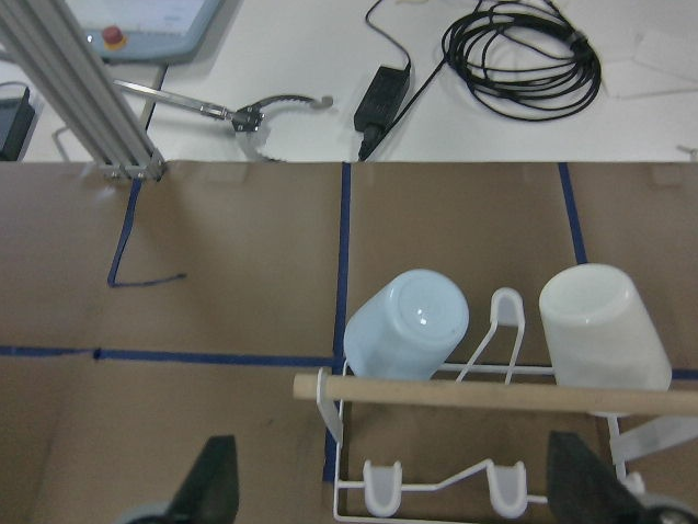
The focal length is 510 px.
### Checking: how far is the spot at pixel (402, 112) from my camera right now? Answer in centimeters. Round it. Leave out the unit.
70

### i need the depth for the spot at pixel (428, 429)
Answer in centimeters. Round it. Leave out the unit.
44

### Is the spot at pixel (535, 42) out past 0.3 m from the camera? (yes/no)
Yes

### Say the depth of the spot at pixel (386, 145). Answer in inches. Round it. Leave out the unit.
27

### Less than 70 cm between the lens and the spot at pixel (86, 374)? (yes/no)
Yes

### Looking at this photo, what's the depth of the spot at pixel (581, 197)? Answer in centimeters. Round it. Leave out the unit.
53

